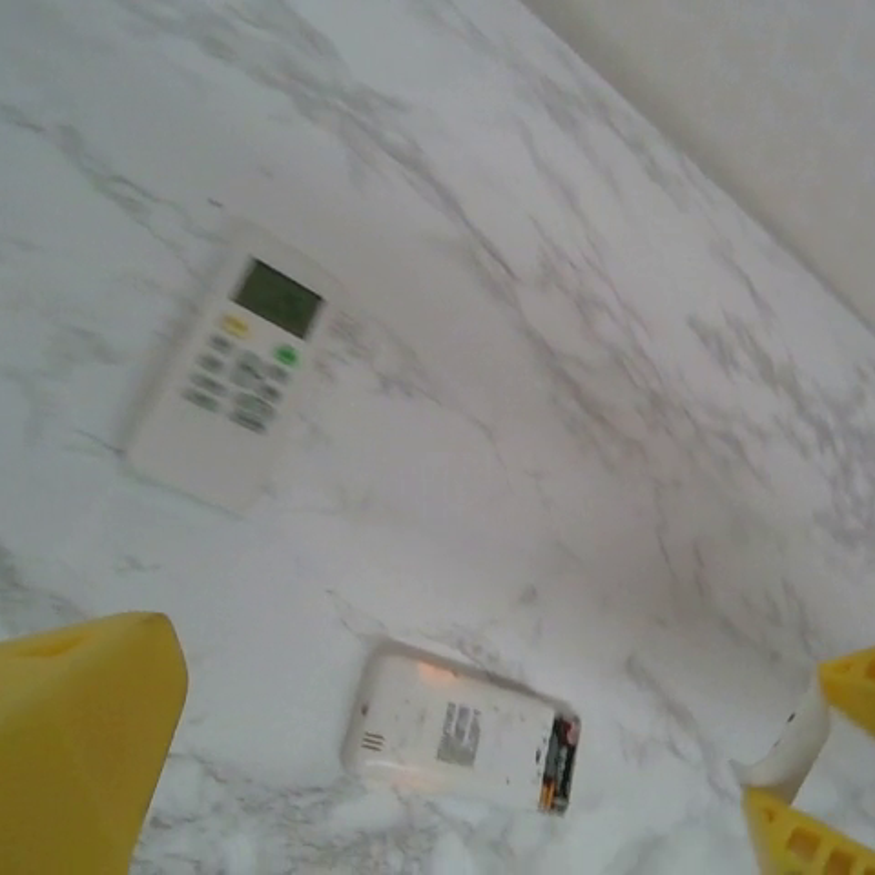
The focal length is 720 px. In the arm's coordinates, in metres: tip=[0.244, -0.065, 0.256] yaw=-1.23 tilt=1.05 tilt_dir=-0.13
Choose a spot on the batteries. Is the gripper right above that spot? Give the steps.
Batteries: at (556, 762)
Where the gripper would land: (148, 681)
Error right in the picture ≈ 0.195 m
Error up in the picture ≈ -0.033 m
Picture right, in the arm's axes = (cos(yaw), sin(yaw)) = (cos(-1.23), sin(-1.23)) = (0.334, -0.942)
Picture up, in the arm's axes = (-sin(yaw), cos(yaw)) = (0.942, 0.334)
Move = error right × picture right + error up × picture up = 0.195 × (0.334, -0.942) + (-0.033) × (0.942, 0.334) = (0.034, -0.195) m
Target = tip + move = (0.244, -0.065) + (0.034, -0.195) = (0.278, -0.260) m
Distance to move = √(0.034² + (-0.195)²) = 0.198 m
Lined up (within 0.02 m)? 0.198 ≥ 0.02, so no
